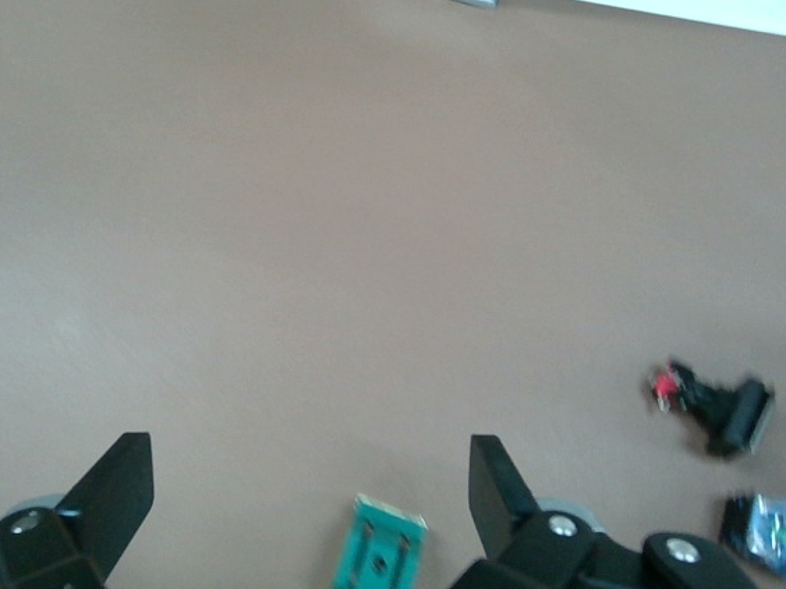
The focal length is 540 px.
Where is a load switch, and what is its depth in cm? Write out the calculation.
Pixel: (382, 550)
Edges: (346, 541), (418, 562)
Size in pixels = sqrt((418 - 346)**2 + (562 - 541)**2) = 75 px
Physical size ~ 4.1 cm
Distance = focal length * physical size / size in pixels = 540 * 4.1 / 75 = 29.5 cm
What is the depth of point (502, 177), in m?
0.46
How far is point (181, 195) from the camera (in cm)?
45.9
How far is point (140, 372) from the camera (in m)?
0.39
